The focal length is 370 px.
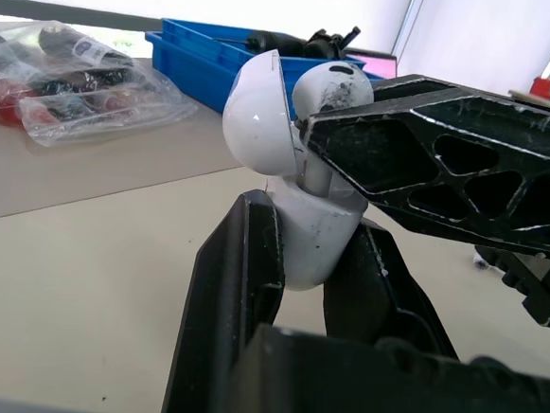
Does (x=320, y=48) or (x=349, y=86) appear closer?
(x=349, y=86)

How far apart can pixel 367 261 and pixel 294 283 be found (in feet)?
0.058

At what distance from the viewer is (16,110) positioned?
0.308 metres

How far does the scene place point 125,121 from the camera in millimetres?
345

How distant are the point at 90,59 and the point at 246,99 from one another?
38.5cm

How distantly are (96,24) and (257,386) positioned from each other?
2.428 ft

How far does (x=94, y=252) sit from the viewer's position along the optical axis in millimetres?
220

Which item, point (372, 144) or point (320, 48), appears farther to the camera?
point (320, 48)

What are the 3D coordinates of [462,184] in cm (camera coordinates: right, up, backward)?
(3.0, 0.4, -6.1)

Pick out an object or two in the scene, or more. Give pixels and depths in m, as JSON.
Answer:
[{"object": "white earbud case", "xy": [308, 243], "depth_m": 0.075}]

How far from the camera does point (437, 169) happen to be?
61 millimetres

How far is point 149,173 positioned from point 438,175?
28.7 centimetres

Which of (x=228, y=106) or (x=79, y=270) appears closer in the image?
(x=228, y=106)

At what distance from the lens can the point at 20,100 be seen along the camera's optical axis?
29.7 cm

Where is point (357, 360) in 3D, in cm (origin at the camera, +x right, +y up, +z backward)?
(1.1, -2.1, -5.0)

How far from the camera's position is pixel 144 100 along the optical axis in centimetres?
36.7

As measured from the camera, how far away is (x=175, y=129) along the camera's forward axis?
406mm

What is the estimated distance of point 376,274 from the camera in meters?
0.066
